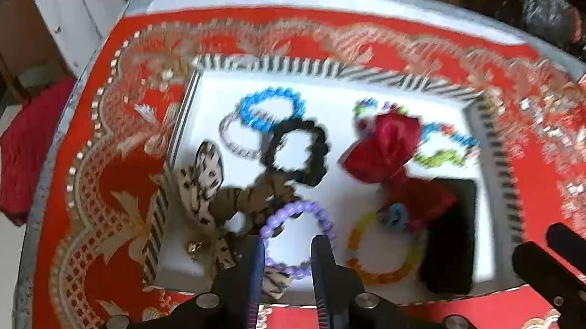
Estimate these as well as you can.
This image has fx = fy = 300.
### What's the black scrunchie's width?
53 millimetres

